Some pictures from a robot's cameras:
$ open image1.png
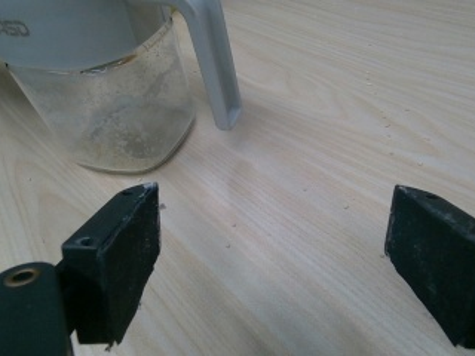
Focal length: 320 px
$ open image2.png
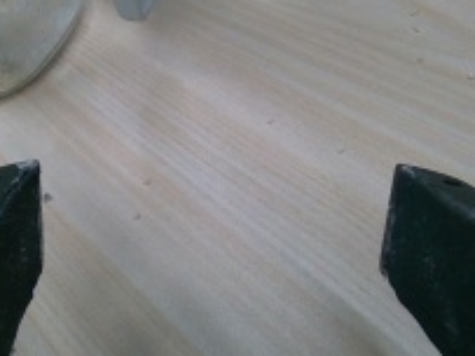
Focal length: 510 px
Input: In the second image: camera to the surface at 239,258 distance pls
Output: About 12.8 centimetres.
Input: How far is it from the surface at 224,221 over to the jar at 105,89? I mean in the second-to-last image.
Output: About 8.2 centimetres.
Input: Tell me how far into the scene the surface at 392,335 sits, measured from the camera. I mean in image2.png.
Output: About 11.8 centimetres.
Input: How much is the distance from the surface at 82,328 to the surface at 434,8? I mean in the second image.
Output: About 15.7 centimetres.
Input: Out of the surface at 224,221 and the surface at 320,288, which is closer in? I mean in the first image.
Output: The surface at 320,288.
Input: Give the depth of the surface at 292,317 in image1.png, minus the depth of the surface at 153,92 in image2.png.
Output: -3.9 centimetres.
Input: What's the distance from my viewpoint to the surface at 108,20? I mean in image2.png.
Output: About 18.6 centimetres.
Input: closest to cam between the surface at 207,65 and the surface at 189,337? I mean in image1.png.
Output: The surface at 189,337.
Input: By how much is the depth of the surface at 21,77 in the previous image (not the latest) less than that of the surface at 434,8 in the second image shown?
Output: 3.9 centimetres.
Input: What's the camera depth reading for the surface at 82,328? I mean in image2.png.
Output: About 11.7 centimetres.
